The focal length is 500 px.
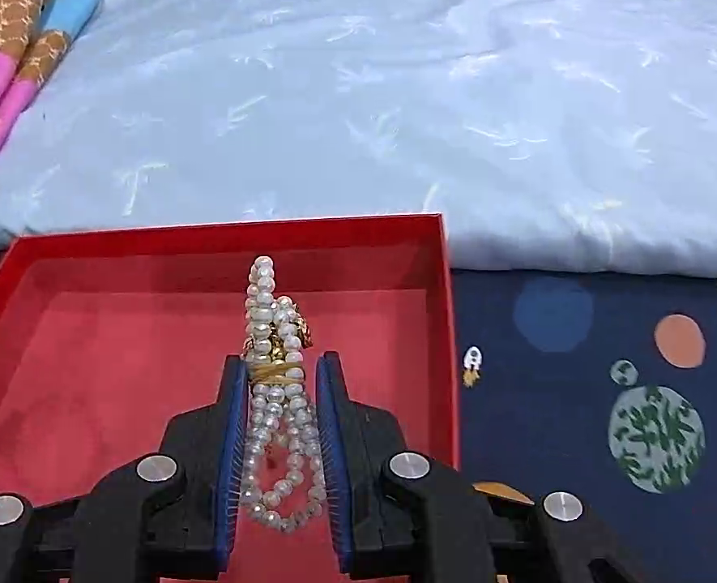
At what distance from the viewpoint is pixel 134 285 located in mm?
260

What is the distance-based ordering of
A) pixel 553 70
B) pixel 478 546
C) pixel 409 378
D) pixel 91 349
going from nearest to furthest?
pixel 478 546 < pixel 409 378 < pixel 91 349 < pixel 553 70

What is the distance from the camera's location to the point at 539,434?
0.654 feet

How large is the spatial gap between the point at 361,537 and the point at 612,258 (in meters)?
0.21

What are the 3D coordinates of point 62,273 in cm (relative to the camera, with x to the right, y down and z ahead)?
(-17.2, -0.8, 25.8)

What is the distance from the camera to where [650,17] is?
1.286 ft

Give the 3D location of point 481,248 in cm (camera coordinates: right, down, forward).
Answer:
(6.1, -2.0, 24.1)

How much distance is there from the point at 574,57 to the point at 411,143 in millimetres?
178

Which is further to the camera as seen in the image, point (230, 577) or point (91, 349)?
point (91, 349)

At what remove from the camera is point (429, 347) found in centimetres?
23.0

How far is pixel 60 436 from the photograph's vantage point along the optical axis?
0.701 ft

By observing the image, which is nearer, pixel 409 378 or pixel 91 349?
pixel 409 378

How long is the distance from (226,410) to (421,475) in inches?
1.60

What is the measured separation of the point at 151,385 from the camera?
0.23 metres

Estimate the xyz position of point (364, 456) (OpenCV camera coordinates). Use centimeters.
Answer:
(0.2, 3.0, 8.8)

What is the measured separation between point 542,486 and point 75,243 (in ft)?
0.85

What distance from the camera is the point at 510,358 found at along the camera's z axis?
0.737 feet

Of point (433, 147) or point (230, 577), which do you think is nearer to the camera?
point (230, 577)

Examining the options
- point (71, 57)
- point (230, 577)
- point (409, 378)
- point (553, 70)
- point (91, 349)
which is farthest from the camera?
point (71, 57)

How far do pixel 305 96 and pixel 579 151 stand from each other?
18.3 centimetres

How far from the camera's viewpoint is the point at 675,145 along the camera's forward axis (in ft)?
0.85

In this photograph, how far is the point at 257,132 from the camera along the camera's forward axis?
303 millimetres

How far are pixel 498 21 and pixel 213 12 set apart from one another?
0.976ft
